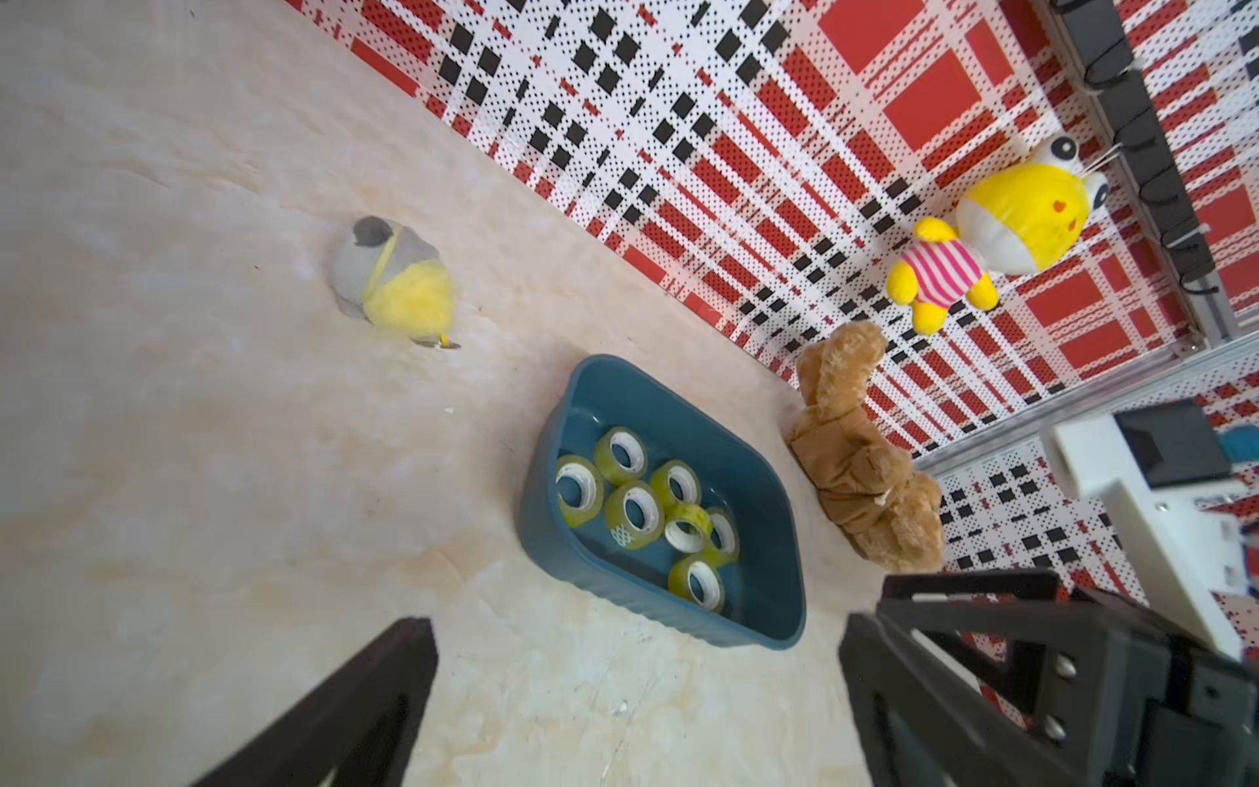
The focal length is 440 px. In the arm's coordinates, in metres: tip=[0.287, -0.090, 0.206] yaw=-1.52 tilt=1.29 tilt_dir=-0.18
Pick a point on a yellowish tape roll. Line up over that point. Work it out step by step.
Yellowish tape roll: at (631, 534)
Where the gripper would land: (377, 738)
Offset right in the picture ≈ 0.136 m
Offset up in the picture ≈ 0.129 m
Picture right, in the arm's axes = (cos(yaw), sin(yaw)) = (cos(-1.52), sin(-1.52)) = (0.051, -0.999)
Picture up, in the arm's axes = (-sin(yaw), cos(yaw)) = (0.999, 0.051)
Move = offset right · picture right + offset up · picture up = 0.136 · (0.051, -0.999) + 0.129 · (0.999, 0.051) = (0.136, -0.129) m
New position = tip + move = (0.287, -0.090) + (0.136, -0.129) = (0.423, -0.219) m
Length of the move = √(0.136² + (-0.129)²) = 0.187 m
Already lined up (within 0.02 m)? 0.187 ≥ 0.02, so no
